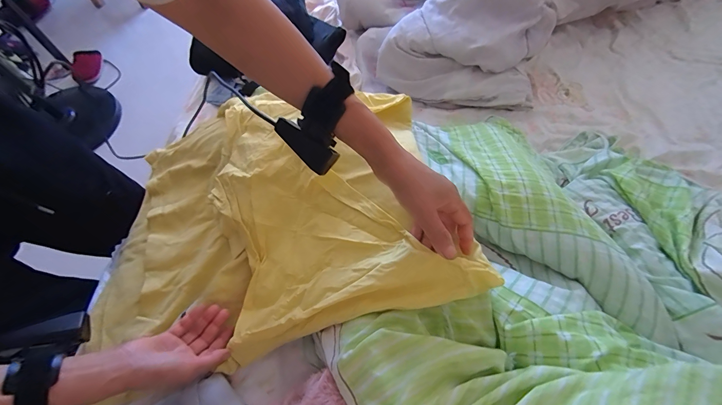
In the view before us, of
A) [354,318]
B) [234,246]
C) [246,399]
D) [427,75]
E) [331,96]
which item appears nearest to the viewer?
[331,96]

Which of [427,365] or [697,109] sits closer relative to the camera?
[427,365]

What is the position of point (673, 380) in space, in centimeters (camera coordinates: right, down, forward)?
(26.0, 14.8, 26.8)

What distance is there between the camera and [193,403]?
401 mm

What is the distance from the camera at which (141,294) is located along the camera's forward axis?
47.0cm

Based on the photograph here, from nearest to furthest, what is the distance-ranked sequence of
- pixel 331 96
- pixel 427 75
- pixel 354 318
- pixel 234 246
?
pixel 331 96 < pixel 354 318 < pixel 234 246 < pixel 427 75

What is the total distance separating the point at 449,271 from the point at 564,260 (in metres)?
0.196

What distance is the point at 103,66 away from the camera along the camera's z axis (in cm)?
155.8

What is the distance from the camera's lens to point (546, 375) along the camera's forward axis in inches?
11.99

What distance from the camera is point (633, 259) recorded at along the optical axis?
0.423m

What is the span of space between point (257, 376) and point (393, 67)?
0.613 m

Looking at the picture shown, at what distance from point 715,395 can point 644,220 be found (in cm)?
26.2

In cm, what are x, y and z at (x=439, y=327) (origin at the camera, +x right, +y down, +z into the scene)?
(9.0, 14.3, 36.8)

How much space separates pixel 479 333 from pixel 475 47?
0.526 m

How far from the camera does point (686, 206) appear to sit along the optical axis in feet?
1.524

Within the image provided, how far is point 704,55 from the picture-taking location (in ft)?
2.472

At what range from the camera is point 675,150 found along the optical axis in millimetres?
630

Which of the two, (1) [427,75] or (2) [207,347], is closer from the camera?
(2) [207,347]

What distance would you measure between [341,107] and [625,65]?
0.817 meters

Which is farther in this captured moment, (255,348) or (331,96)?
(255,348)

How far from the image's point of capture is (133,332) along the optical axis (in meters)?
0.446

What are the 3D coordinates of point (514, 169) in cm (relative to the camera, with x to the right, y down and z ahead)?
(23.1, -4.9, 48.3)

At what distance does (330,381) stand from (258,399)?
0.451 feet
